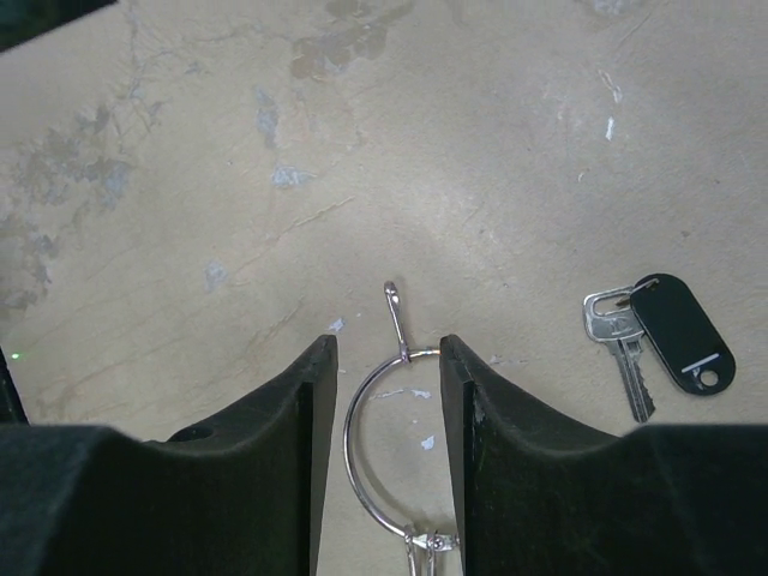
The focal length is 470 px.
- the black key tag L/R: right
- lateral gap to the silver key (m; positive means right): 0.09
